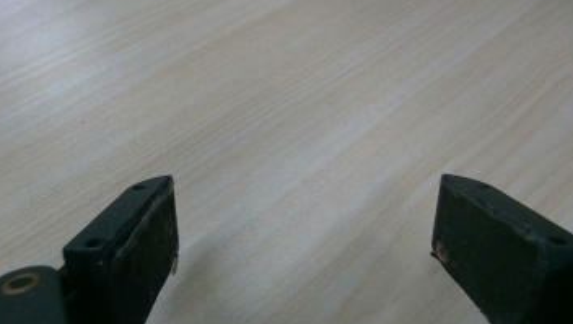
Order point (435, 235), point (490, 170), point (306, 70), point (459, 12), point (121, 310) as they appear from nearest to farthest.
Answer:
point (121, 310) → point (435, 235) → point (490, 170) → point (306, 70) → point (459, 12)

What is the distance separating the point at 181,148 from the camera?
0.135 metres

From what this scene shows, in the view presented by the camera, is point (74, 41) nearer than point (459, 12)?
Yes

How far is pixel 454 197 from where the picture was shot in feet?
0.281

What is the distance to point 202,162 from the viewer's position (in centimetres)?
13.3

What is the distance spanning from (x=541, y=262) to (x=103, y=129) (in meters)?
0.142

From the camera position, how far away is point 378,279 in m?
0.114

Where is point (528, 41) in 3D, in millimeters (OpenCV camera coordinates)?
(119, -59, 177)

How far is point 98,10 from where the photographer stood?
0.570 ft

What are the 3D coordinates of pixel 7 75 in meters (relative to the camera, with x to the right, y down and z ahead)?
(-0.120, -0.037, 0.149)

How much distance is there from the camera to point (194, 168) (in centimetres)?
13.1

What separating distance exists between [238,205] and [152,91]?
0.213 feet

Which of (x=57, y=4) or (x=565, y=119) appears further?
(x=57, y=4)

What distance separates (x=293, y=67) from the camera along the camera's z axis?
0.525 ft

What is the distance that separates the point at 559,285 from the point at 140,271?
0.079m

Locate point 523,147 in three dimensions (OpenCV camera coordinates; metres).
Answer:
(0.095, -0.006, 0.144)

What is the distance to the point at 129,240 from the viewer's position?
0.068 metres

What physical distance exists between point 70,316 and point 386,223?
97 millimetres

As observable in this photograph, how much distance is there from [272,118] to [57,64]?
3.91 inches

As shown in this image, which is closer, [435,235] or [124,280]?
[124,280]

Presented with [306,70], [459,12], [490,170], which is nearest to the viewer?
[490,170]

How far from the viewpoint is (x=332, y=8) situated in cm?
18.3

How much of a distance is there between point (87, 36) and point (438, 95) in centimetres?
16.3
